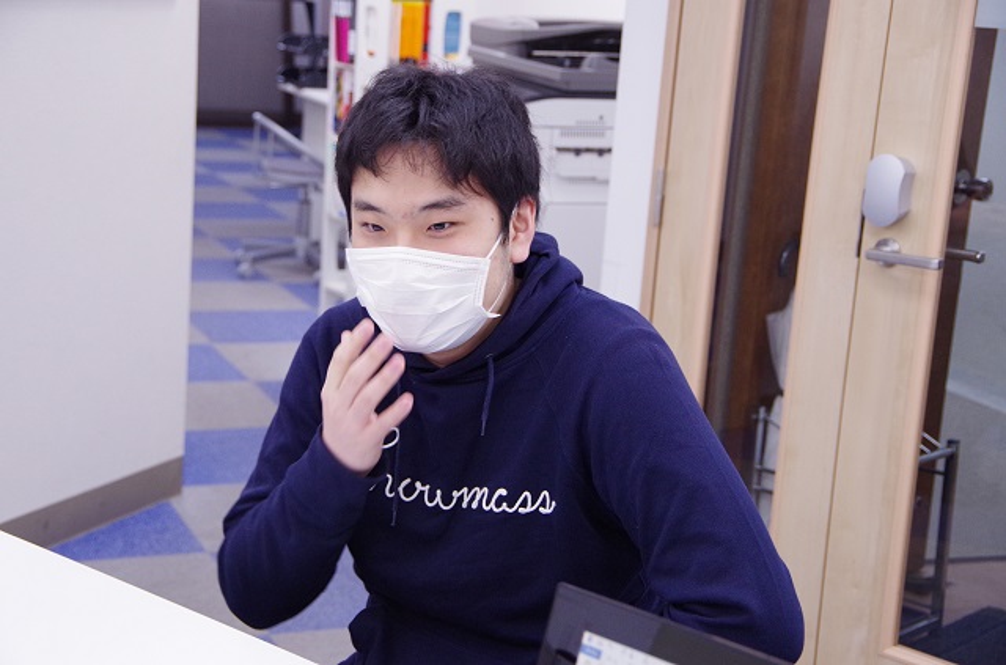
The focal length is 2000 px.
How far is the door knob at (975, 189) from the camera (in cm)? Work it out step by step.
Endpoints: (953, 187), (993, 187)
Real size ≈ 8.7 cm
Apparent size = 993 - 953 = 40 px
Distance from the camera = focal length * real size / apparent size = 2000 * 8.7 / 40 = 435.0 cm
